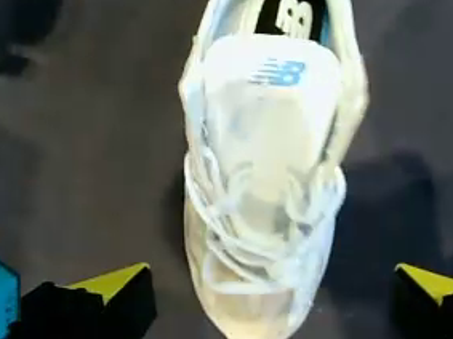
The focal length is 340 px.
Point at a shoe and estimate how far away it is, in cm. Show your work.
Location: (269, 152)
Endpoints: (182, 109), (347, 149)
Size in pixels = √((347 - 182)² + (149 - 109)²) = 170 px
Real size ≈ 8.8 cm
Distance = focal length × real size / size in pixels = 340 × 8.8 / 170 = 17.6 cm
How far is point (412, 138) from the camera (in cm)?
26.4
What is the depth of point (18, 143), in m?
0.271
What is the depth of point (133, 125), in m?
0.269
